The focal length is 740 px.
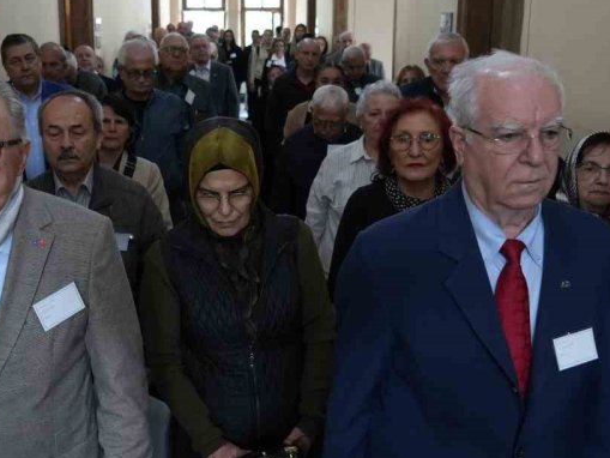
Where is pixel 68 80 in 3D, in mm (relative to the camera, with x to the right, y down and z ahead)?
(-1864, -1168, 5682)

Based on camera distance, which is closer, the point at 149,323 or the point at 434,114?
the point at 149,323

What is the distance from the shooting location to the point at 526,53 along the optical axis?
434 cm

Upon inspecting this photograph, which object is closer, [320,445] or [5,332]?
[5,332]

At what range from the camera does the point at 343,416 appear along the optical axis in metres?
1.71

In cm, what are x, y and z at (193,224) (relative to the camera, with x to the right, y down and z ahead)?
(-34, -1, 223)

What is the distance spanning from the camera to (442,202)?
1.69m

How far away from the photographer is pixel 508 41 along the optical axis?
4.97 metres

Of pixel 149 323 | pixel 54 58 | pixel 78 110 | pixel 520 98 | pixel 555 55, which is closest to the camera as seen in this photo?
pixel 520 98

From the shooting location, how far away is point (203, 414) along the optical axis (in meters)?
2.12

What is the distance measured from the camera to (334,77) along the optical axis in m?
6.04

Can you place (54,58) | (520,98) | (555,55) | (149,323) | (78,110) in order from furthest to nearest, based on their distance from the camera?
(54,58) > (555,55) > (78,110) > (149,323) > (520,98)

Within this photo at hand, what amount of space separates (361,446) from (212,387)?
58 cm

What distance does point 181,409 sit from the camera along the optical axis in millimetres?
2115

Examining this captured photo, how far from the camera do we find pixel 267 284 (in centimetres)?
217

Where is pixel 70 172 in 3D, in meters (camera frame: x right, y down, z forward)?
(-0.91, -0.22, 2.81)

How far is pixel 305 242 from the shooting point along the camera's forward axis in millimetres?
2270

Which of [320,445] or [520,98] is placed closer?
[520,98]

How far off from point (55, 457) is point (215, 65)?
19.6 feet

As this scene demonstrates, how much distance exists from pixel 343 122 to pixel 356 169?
2.50 feet

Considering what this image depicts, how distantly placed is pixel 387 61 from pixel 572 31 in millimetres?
8877

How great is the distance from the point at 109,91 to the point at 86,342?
4894 mm

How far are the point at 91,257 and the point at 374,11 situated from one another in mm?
10927
